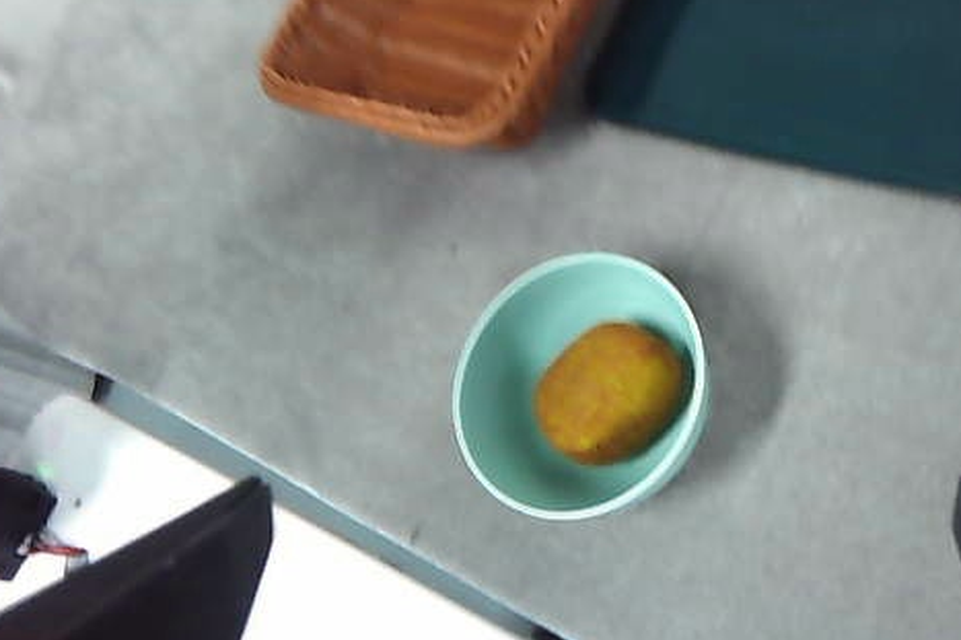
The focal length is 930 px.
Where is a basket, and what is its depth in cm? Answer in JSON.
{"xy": [422, 25], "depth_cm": 59.3}
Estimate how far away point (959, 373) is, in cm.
39.8
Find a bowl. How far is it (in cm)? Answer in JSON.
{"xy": [505, 387], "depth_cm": 44.6}
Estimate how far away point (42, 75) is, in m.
0.747
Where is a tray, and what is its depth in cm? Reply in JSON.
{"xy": [885, 38], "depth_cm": 46.8}
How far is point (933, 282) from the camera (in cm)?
41.7
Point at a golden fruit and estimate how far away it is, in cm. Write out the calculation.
Location: (612, 392)
Opposite edges: (554, 449), (666, 337)
Apparent size = √((666 − 554)² + (449 − 337)²) = 158 px
Actual size ≈ 7.2 cm
Distance from the camera = focal length × actual size ÷ apparent size = 930 × 7.2 ÷ 158 = 42.4 cm
